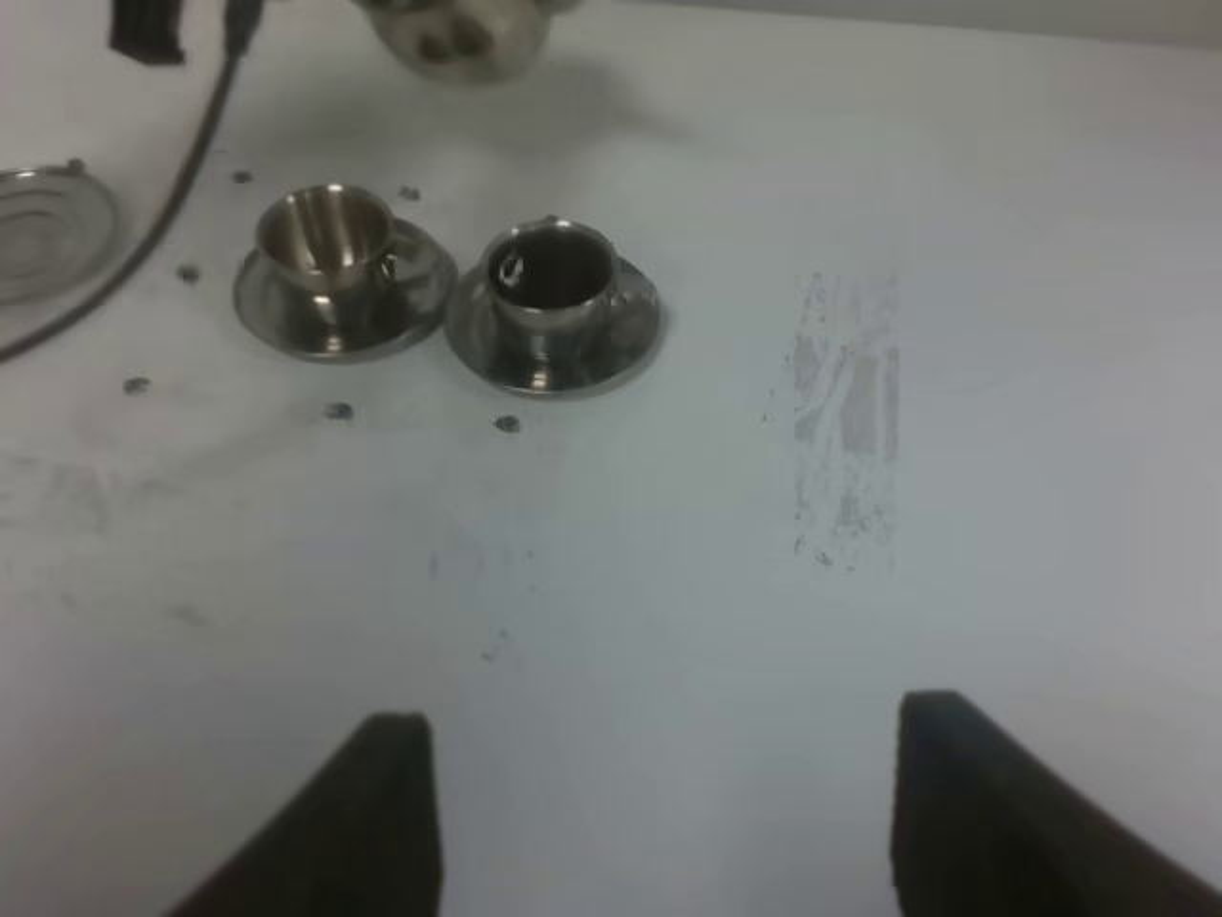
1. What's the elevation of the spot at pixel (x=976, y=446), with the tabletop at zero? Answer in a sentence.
Relative to the tabletop, the height of the spot at pixel (x=976, y=446) is 0 mm.
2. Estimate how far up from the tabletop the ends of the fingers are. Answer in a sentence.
To bring its tips level with the tabletop, the hand must descend 239 mm.
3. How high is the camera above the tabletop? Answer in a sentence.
The camera is 350 mm above the tabletop.
